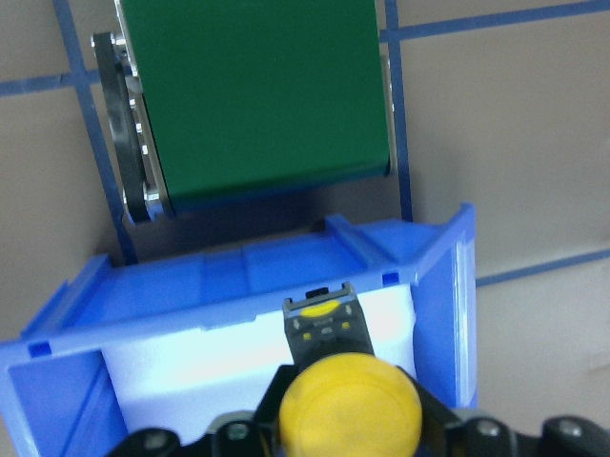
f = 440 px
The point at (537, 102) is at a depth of 39.3 centimetres.
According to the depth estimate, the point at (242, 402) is 38.2 centimetres from the camera.
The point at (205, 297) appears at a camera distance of 27.3 centimetres.
